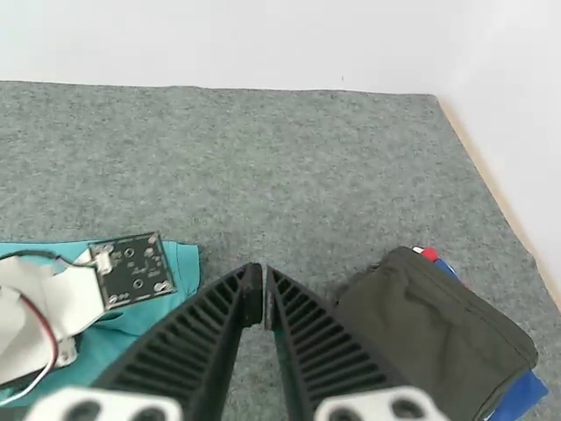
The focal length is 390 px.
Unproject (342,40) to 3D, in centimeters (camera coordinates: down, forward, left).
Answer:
(-22.2, 51.8, -6.9)

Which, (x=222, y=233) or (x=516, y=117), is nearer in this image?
(x=222, y=233)

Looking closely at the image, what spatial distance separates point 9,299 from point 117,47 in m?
0.36

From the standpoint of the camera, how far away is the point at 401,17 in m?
0.50

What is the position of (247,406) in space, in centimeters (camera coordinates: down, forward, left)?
(16.7, 33.9, 3.6)

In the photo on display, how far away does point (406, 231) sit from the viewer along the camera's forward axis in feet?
1.58

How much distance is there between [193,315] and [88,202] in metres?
0.35

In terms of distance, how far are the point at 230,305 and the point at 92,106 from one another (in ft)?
1.49

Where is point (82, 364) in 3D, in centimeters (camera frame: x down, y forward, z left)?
(12.0, 31.0, 16.1)

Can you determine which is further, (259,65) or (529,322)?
(259,65)

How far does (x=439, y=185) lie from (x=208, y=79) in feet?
1.12

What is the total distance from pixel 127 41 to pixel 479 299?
0.47m

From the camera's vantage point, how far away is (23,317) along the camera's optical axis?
0.20 metres

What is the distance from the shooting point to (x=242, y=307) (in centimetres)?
11.9

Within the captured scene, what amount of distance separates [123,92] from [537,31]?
518mm

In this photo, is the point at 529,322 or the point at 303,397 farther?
the point at 529,322

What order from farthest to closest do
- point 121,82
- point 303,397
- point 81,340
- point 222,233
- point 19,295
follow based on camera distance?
point 121,82
point 222,233
point 81,340
point 19,295
point 303,397

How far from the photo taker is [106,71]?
1.586 ft

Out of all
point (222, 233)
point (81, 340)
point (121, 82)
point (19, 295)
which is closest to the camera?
point (19, 295)

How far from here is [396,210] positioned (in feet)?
1.63

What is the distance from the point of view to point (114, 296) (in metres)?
0.21

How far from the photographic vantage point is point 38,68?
462mm

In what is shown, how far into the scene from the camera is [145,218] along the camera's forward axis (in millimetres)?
413
